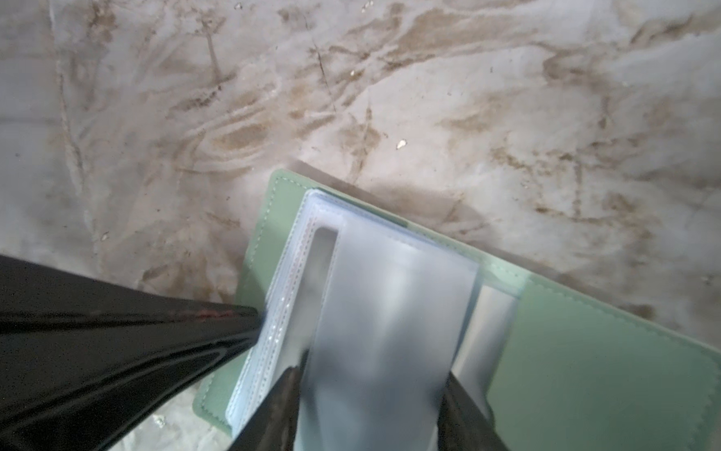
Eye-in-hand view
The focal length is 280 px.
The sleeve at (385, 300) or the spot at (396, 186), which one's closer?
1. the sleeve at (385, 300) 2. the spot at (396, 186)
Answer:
1
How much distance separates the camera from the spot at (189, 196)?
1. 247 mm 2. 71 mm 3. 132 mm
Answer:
3
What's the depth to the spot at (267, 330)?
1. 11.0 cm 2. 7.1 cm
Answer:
1
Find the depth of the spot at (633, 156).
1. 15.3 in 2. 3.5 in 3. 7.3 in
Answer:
2
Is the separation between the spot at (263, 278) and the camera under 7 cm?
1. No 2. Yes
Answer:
1
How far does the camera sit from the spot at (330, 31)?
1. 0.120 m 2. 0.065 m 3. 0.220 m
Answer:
1
